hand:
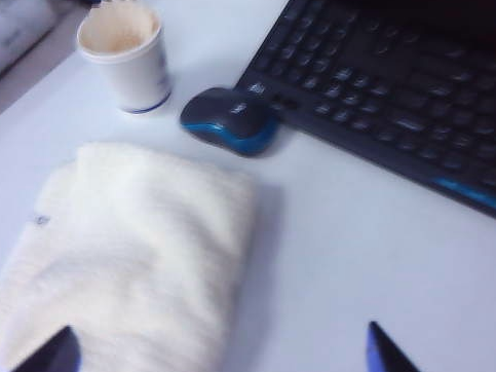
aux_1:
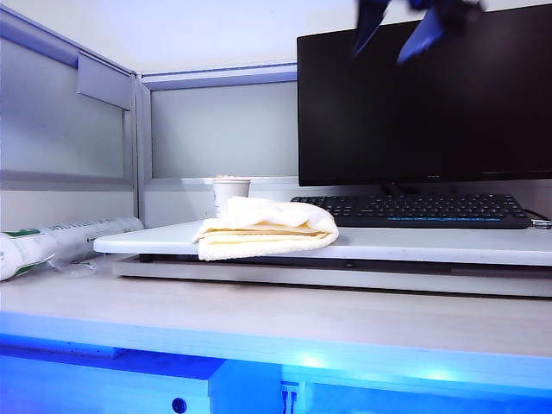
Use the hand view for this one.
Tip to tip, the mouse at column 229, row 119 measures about 8.6 cm.
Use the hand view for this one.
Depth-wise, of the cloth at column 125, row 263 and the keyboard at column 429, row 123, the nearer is the cloth.
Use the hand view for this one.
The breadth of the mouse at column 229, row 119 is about 5.5 cm.
